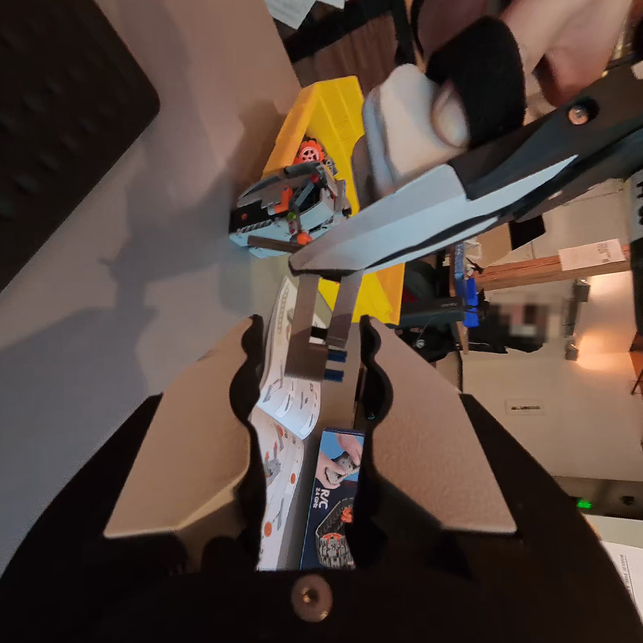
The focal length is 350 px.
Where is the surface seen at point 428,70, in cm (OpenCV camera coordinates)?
(3.7, -8.7, 13.3)

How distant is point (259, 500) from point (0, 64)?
270 millimetres

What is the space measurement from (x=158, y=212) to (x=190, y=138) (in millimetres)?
96

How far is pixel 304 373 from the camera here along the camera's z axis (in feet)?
0.453

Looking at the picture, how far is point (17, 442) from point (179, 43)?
0.371 m

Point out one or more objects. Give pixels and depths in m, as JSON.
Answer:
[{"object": "yellow bin", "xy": [329, 120], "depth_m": 0.548}]

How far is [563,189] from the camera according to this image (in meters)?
0.150

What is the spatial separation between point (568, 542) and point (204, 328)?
0.318 metres

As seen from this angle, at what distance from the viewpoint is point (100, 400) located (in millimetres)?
238

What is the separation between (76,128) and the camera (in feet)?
0.767

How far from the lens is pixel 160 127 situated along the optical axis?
0.324 m

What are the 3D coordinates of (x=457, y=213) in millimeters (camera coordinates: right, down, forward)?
(47, -36, 129)

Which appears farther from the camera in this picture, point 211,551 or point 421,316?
point 421,316

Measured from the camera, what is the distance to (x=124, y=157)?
0.939 feet

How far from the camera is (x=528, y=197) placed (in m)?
0.163

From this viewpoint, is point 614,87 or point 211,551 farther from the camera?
point 614,87

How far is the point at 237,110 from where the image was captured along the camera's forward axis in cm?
43.2
